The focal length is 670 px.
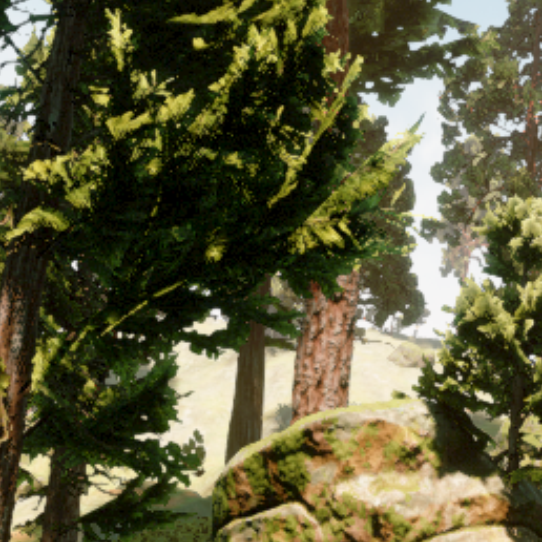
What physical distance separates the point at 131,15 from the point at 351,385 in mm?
71817

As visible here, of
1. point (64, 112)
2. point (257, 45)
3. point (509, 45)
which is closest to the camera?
point (257, 45)

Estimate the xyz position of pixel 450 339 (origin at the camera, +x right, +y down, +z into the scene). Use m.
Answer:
(4.02, 1.54, 14.55)

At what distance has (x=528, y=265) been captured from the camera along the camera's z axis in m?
15.0

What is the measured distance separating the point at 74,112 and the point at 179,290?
3.42m

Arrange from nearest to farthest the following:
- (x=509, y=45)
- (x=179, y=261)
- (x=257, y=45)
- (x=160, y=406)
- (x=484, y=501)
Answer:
(x=257, y=45) → (x=179, y=261) → (x=160, y=406) → (x=484, y=501) → (x=509, y=45)

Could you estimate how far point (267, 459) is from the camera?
14.9 m

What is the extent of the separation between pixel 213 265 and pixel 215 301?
3.75ft

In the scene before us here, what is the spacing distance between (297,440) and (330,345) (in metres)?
4.42

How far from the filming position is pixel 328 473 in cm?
1388

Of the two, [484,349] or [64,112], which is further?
[484,349]

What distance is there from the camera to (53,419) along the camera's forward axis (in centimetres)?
915

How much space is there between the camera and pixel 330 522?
1351cm

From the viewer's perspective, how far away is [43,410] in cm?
1090

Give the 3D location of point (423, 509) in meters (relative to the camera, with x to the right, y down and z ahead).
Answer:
(3.11, 4.84, 13.17)

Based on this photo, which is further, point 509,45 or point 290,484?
point 509,45

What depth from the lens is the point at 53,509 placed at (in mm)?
19057

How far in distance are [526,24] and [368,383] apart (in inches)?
1810

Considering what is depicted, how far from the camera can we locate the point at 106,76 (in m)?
9.44

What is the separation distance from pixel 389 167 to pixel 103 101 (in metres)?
2.88

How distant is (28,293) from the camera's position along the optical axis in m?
8.24

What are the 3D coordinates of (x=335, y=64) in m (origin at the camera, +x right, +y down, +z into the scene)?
(0.71, -2.18, 7.20)
